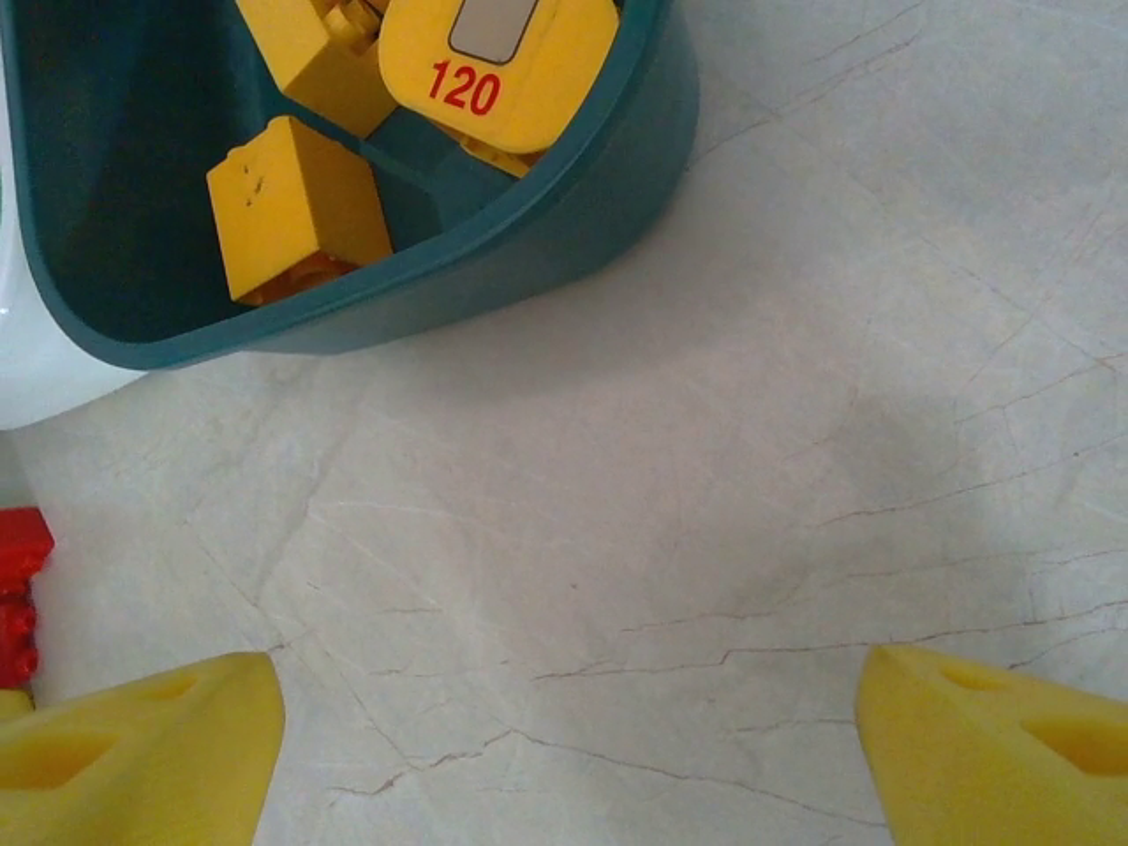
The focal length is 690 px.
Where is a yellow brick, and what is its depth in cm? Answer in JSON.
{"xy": [295, 201], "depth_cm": 17.1}
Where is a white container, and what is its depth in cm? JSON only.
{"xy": [48, 378], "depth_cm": 20.5}
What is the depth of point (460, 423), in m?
0.19
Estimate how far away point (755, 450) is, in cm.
15.5
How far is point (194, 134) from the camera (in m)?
0.20
